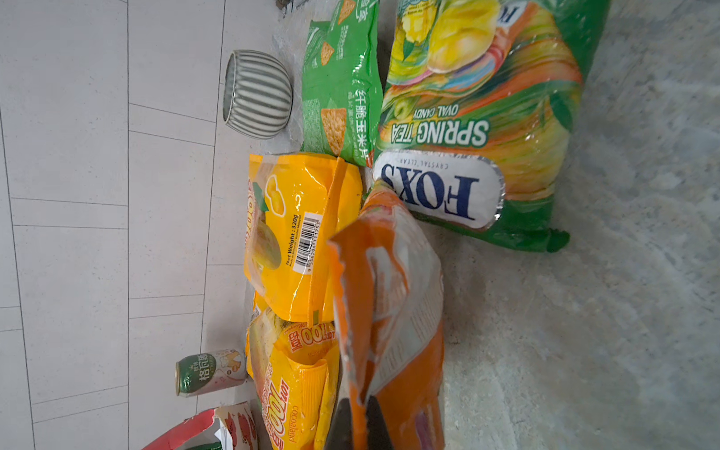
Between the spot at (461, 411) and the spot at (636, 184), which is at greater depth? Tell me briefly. It would be the spot at (461, 411).
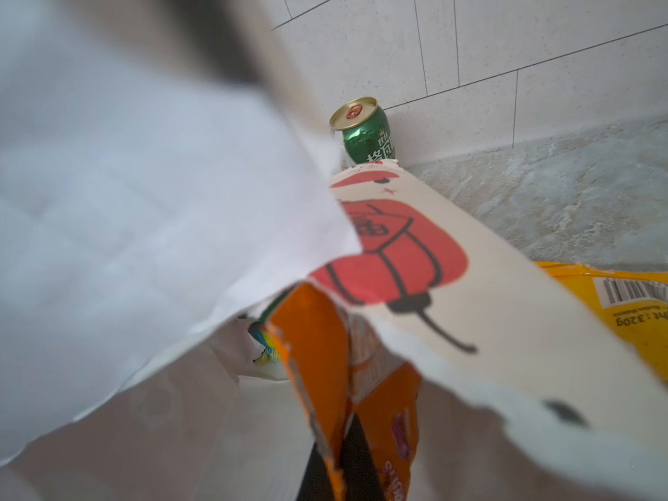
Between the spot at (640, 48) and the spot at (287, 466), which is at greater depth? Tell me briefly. It would be the spot at (640, 48).
